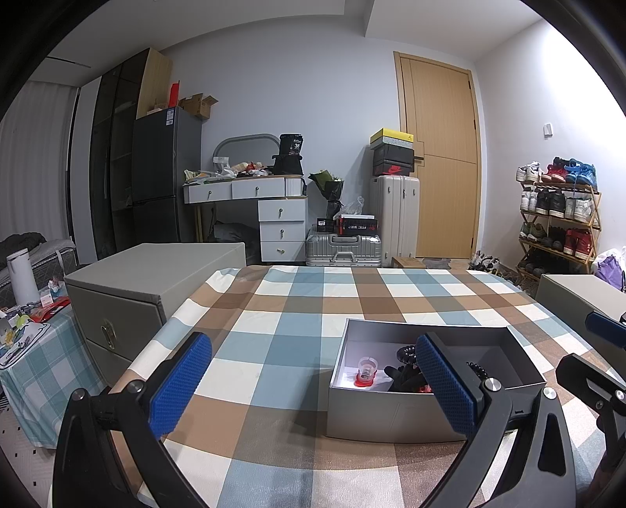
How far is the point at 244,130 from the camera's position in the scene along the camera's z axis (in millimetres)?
1875

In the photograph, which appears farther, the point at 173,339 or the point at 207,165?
the point at 207,165

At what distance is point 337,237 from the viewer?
1.466 metres

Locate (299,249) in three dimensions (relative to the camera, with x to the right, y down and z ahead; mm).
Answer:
(-98, -132, 1757)

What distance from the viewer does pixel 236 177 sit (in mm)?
1661

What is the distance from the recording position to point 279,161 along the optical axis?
163.1 cm

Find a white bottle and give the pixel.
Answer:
[22,278]

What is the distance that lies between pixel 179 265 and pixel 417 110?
2.340 metres

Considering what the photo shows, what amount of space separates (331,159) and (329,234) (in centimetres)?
87.5

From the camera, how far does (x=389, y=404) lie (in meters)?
0.137

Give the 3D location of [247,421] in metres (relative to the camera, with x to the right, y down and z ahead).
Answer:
(-0.058, 0.136, 0.175)

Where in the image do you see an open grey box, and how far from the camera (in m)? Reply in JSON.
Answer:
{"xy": [391, 414], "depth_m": 0.139}

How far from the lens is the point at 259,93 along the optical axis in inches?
69.40

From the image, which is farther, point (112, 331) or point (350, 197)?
point (350, 197)

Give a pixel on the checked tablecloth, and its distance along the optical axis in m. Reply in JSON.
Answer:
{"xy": [274, 324], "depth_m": 0.338}

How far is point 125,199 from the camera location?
167.0 centimetres

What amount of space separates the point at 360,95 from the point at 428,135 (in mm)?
731

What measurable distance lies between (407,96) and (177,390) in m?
2.521

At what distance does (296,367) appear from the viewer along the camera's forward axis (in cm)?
25.0

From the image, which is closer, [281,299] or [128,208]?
[281,299]
